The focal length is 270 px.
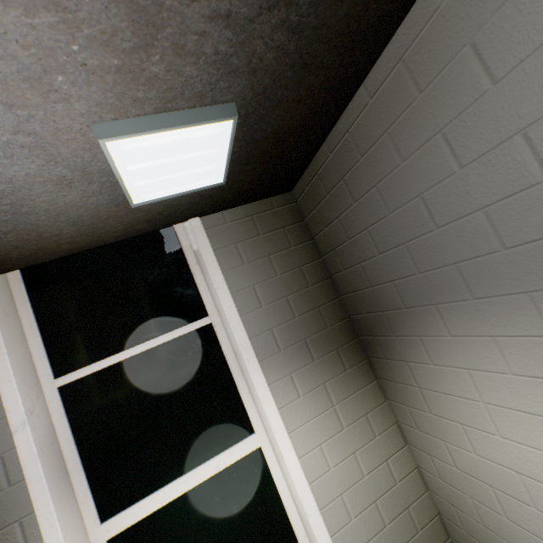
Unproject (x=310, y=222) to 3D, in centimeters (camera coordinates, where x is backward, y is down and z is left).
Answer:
(-212, -38, -31)

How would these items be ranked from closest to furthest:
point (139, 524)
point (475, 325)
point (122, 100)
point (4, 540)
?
point (122, 100) → point (475, 325) → point (4, 540) → point (139, 524)

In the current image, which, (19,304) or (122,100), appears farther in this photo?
(19,304)

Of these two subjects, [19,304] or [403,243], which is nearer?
[403,243]

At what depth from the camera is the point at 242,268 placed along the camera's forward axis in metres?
1.96

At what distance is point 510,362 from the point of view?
1103mm

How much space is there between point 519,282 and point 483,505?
4.62 feet

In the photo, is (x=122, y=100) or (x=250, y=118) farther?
(x=250, y=118)

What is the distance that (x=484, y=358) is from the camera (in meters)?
1.20

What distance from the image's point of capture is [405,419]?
1894 millimetres

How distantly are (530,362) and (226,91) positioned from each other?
1.53 m

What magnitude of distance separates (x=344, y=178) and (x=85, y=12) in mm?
1307

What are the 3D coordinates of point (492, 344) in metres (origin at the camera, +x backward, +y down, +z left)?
(-1.14, 0.31, -0.93)

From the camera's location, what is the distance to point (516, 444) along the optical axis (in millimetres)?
1205

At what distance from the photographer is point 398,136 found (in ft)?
3.93

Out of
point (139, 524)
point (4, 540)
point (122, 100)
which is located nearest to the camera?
point (122, 100)

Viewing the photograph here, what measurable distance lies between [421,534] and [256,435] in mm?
1315

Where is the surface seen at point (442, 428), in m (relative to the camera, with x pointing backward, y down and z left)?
(-1.60, 0.93, -1.00)

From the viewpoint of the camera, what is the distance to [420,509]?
6.25ft

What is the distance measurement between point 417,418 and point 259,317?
1.23 meters

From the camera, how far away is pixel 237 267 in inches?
76.9

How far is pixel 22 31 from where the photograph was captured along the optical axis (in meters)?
0.61

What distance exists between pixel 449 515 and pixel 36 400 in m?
2.72
